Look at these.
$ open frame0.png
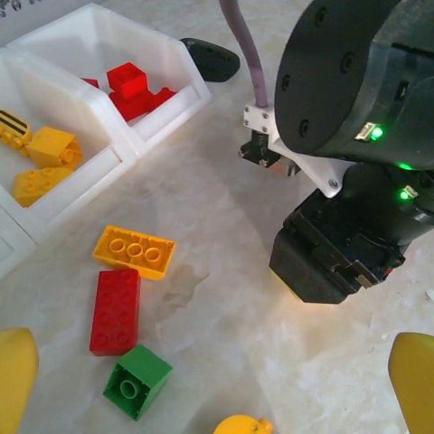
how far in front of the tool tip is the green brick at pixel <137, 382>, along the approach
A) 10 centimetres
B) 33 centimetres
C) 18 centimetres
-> A
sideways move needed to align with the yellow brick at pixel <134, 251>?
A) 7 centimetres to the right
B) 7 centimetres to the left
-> B
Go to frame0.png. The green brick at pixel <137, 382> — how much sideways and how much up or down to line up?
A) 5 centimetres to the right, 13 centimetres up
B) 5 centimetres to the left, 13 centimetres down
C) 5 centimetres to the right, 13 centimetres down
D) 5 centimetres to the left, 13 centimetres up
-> B
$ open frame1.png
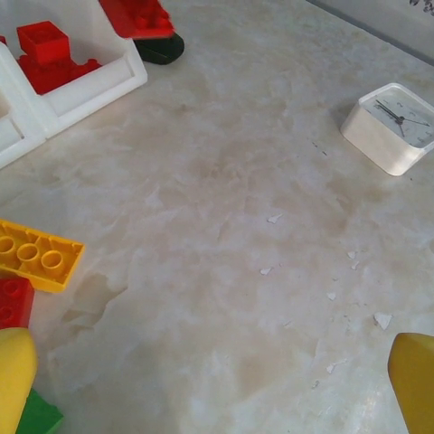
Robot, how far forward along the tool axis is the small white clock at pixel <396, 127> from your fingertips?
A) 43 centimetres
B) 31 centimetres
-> B
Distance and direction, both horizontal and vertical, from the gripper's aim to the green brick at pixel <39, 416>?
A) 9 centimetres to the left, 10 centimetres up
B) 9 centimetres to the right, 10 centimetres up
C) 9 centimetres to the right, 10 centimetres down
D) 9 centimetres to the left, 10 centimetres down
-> D
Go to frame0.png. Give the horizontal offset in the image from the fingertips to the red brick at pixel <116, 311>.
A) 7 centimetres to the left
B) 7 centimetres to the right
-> A
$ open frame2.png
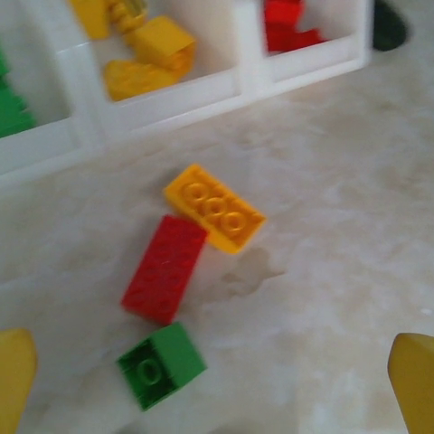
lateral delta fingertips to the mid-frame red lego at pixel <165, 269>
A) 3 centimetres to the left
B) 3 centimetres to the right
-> A
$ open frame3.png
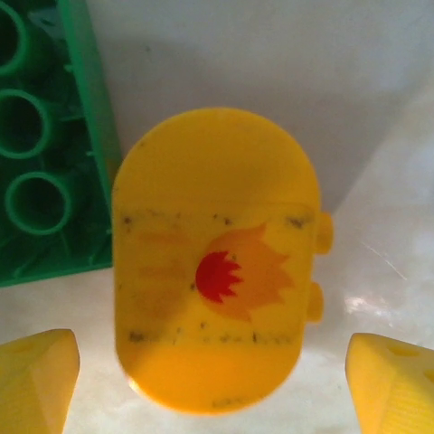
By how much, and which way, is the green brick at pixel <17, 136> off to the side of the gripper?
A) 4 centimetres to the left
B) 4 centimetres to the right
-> A
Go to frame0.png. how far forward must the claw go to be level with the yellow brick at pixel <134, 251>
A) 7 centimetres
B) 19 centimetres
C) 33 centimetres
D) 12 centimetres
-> B
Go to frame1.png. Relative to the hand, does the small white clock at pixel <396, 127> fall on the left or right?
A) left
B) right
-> B
